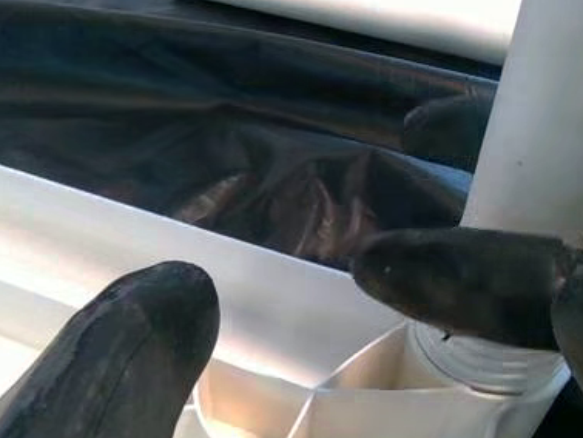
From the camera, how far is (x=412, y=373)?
189 millimetres

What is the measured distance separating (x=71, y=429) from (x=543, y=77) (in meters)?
0.12

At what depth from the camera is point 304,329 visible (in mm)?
207

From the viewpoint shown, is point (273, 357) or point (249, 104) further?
point (249, 104)

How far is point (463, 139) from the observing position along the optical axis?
0.642 ft

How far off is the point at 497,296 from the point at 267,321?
0.10m

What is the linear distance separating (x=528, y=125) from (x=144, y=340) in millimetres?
106

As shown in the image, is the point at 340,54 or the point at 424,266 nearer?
the point at 424,266

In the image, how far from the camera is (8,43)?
353mm

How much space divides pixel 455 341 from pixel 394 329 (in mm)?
22

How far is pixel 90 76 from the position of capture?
347 millimetres

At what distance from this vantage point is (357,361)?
180mm

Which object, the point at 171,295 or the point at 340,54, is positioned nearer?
the point at 171,295

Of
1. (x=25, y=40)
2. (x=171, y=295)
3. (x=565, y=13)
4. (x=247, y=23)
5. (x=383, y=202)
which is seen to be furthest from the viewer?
(x=247, y=23)

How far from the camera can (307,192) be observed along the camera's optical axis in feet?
0.95

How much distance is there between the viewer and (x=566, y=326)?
0.09 metres

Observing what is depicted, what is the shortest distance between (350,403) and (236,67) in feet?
0.75

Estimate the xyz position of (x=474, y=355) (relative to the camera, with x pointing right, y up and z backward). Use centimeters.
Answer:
(5.3, -3.9, -17.3)

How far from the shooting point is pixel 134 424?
0.07m

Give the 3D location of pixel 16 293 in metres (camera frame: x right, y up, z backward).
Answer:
(-0.090, -0.025, -0.208)

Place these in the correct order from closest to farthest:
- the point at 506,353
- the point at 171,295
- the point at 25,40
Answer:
the point at 171,295 → the point at 506,353 → the point at 25,40

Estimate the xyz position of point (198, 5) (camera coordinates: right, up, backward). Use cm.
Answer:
(-6.9, 16.2, -47.9)
